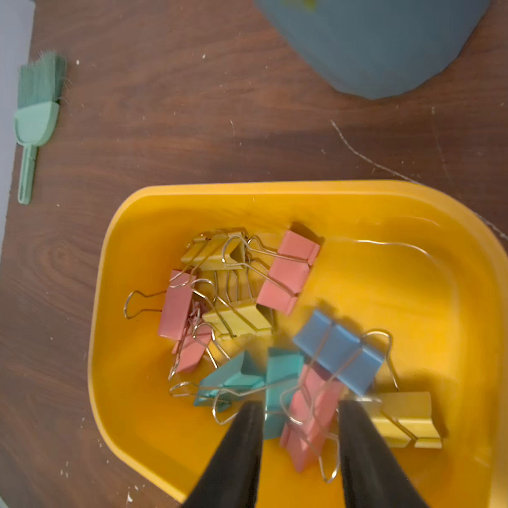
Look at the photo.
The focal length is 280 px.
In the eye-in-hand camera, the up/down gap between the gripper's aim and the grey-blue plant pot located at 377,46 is 10.9 cm up.
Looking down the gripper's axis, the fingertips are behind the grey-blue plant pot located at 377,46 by 8.9 cm.
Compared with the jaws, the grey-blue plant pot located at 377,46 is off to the right.
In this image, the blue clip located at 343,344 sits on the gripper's right.
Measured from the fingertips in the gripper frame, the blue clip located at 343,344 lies 3.3 cm right, 3.7 cm down and 7.4 cm forward.
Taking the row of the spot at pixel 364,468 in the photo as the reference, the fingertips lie above it.
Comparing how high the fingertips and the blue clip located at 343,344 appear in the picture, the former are lower.
